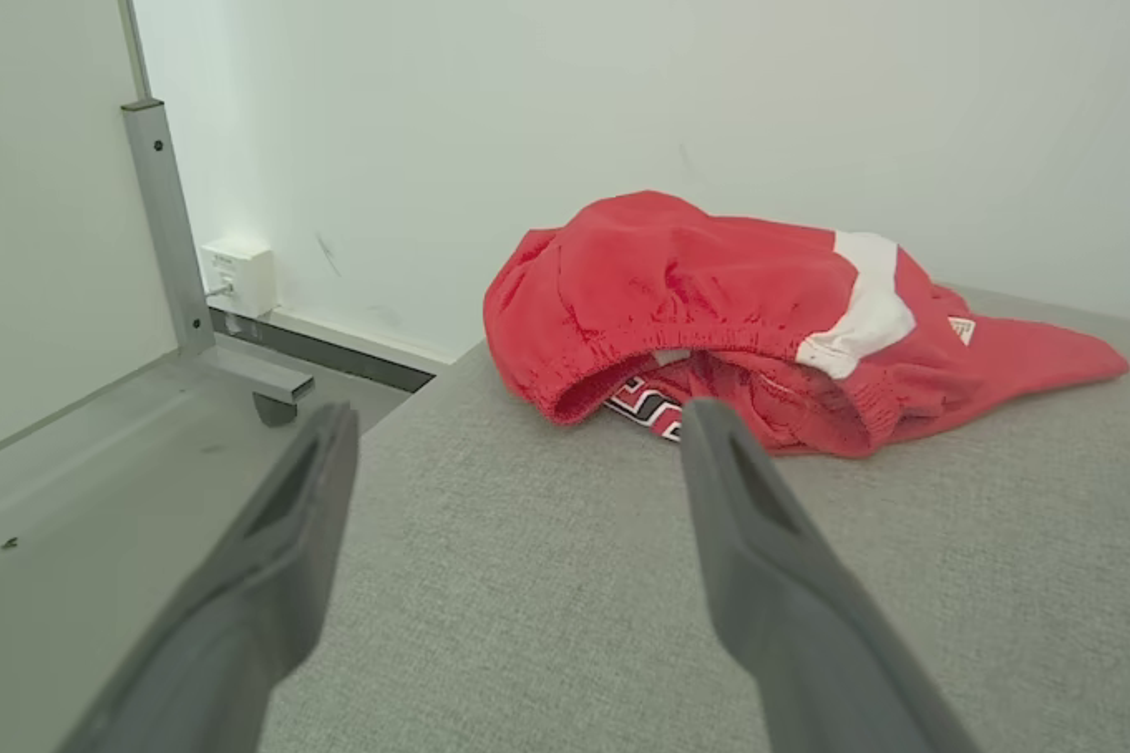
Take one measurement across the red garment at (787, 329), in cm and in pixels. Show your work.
Actual size ≈ 32.1 cm
Edges: (487, 293), (1125, 370)
Size in the image = √((1125 - 487)² + (370 - 293)²) = 643 px
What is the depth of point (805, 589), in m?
0.07
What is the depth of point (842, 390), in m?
0.33
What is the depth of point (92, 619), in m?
0.70
